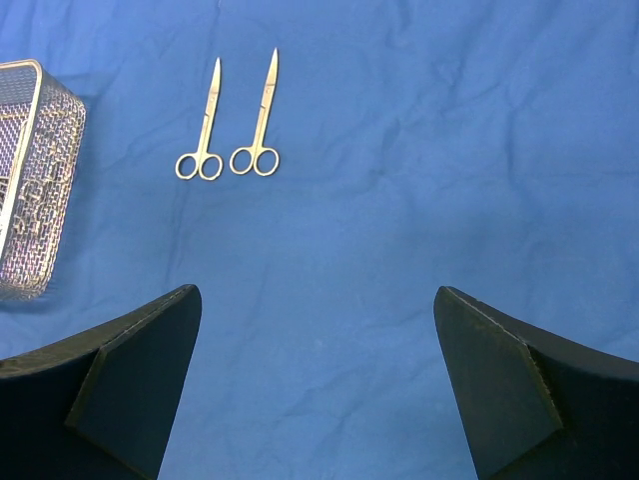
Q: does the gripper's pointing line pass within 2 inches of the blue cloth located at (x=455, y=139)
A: No
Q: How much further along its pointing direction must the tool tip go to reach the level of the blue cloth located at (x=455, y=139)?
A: 19.6 centimeters
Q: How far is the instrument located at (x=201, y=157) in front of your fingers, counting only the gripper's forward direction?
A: 23.7 centimeters
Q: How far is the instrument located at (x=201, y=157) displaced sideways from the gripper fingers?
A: Left: 11.5 centimeters
